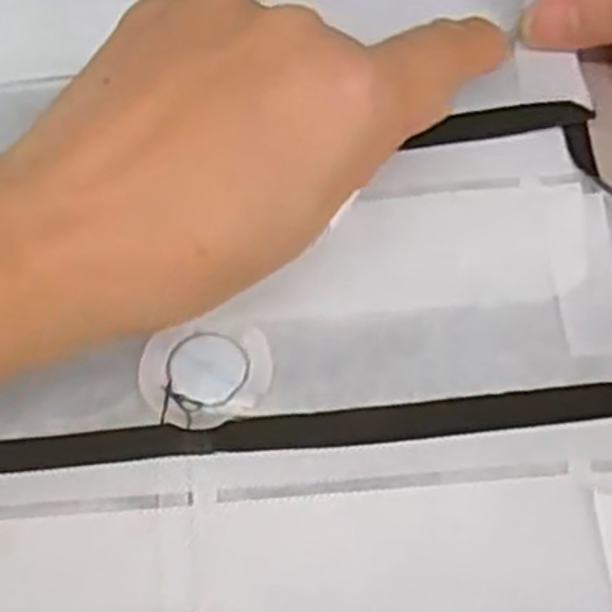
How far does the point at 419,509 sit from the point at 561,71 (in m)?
0.143

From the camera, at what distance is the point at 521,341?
26.8cm

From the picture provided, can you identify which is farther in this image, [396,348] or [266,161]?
[396,348]

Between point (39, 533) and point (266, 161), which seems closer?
point (266, 161)

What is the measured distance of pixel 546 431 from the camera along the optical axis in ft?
0.847

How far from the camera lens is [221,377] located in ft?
0.840

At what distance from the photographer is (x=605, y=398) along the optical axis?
0.260m

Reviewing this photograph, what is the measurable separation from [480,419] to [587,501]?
3.3 centimetres

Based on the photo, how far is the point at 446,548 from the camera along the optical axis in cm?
24.5

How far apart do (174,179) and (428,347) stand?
3.60 inches

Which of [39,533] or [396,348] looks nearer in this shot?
[39,533]

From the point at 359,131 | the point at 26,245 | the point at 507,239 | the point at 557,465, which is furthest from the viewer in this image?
the point at 507,239

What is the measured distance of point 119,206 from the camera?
0.211 metres

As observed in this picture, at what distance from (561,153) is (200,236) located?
12.7 cm

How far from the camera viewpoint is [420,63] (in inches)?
9.60

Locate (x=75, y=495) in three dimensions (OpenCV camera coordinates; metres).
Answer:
(-0.061, 0.050, 0.245)

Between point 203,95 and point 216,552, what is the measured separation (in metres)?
0.115

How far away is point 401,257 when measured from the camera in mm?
277

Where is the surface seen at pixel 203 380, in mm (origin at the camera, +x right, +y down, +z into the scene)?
(-28, 20, 255)

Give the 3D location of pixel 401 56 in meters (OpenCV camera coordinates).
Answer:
(0.023, -0.062, 0.241)

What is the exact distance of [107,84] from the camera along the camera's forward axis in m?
0.226

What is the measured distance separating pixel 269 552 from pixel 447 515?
0.047m

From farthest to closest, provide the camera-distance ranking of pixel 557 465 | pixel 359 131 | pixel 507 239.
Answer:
1. pixel 507 239
2. pixel 557 465
3. pixel 359 131
